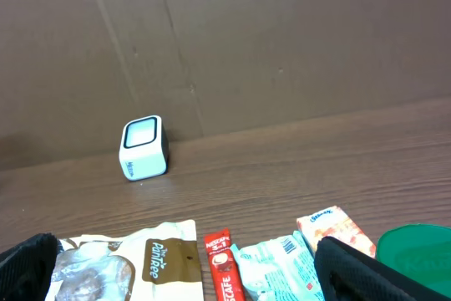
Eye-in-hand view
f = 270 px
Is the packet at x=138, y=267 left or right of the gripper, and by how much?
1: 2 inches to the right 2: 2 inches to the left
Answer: 2
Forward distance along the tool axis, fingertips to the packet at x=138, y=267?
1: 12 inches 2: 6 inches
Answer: 2
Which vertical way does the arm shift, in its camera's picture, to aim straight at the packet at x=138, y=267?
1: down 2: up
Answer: 1
